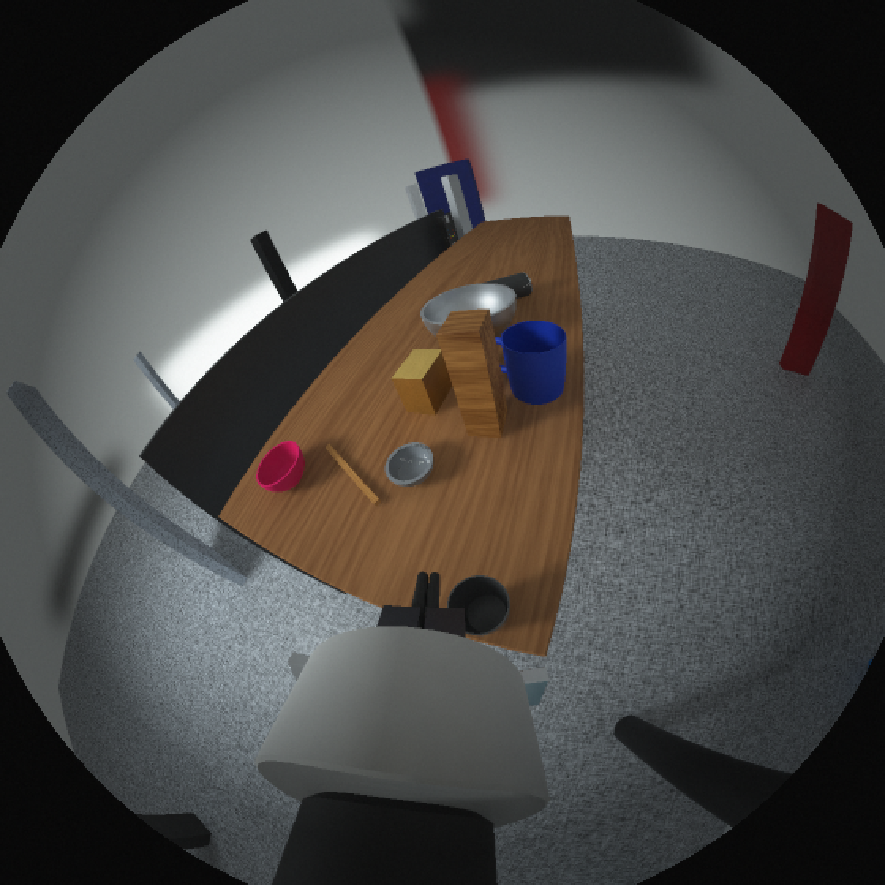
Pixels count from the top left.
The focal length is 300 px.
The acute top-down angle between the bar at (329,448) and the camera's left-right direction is 47°.
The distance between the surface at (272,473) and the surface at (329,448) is 10 cm.
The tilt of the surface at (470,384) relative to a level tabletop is 90°.
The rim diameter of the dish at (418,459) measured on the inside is 5 cm.
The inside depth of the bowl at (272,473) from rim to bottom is 3 cm.
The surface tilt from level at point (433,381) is 90°.
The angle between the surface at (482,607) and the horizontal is 1°.
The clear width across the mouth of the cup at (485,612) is 4 cm.
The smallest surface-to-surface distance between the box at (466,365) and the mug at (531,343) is 2 cm.
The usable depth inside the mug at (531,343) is 8 cm.
